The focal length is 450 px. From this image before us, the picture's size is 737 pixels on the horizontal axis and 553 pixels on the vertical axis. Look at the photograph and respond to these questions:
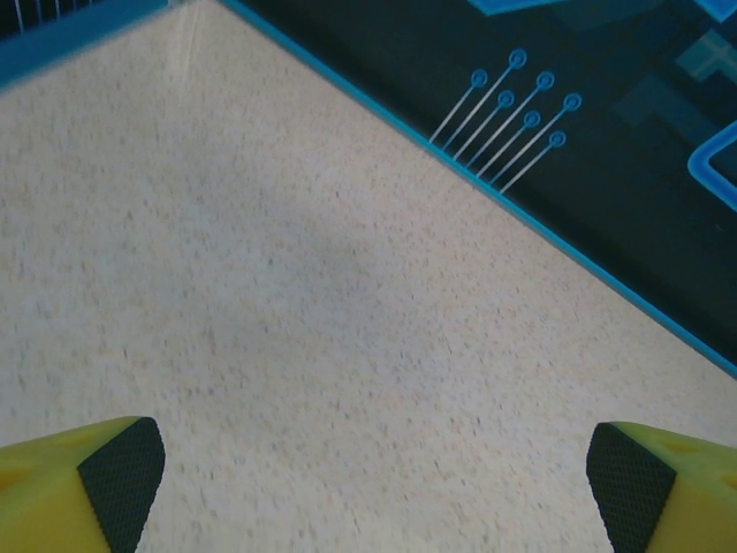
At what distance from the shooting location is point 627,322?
540 millimetres

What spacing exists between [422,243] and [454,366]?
0.414 ft

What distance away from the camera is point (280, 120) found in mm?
437

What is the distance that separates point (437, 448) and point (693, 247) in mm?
425

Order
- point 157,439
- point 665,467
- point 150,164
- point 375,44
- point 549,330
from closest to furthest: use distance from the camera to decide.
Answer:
point 665,467, point 157,439, point 150,164, point 549,330, point 375,44

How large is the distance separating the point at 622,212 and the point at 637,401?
21.9 cm

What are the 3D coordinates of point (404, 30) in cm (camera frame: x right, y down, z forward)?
(3.9, -26.3, 47.8)

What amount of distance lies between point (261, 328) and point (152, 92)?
23.2 centimetres

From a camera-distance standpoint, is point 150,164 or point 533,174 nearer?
point 150,164

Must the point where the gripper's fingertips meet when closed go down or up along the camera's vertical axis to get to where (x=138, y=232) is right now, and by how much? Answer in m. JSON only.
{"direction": "up", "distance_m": 0.065}

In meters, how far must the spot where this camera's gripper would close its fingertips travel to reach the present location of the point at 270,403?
0.22

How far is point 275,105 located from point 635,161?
39.0cm

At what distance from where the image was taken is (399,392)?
1.135 ft

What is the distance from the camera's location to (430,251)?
17.40 inches

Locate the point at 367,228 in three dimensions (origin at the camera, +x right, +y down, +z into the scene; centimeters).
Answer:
(-0.1, -4.4, 41.8)

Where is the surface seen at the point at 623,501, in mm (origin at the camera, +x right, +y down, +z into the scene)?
(46, 41, 80)

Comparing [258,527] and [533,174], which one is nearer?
[258,527]

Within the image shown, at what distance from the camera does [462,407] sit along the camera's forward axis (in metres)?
0.37

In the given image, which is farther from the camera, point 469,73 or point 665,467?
point 469,73

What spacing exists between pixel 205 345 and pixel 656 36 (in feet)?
1.54

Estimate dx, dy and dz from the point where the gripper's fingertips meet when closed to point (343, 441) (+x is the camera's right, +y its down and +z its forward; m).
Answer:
(-0.018, 0.080, 0.214)

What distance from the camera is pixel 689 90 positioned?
0.43 m

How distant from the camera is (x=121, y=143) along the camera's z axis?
343 mm

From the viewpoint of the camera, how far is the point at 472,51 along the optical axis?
469mm

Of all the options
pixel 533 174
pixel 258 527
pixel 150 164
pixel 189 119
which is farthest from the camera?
pixel 533 174

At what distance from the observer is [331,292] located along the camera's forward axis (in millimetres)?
363

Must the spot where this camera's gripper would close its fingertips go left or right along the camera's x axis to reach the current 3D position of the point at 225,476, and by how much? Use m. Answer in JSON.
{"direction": "left", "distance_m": 0.086}
